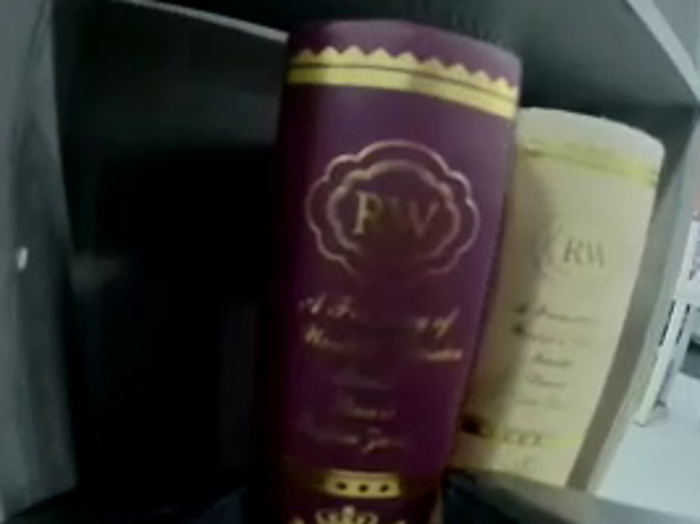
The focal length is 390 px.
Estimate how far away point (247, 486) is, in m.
0.085
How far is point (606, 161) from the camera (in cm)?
9.0
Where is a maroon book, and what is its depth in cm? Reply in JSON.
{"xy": [394, 113], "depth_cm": 6.5}
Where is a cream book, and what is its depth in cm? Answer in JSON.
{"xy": [585, 176], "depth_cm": 9.1}
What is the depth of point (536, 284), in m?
0.097
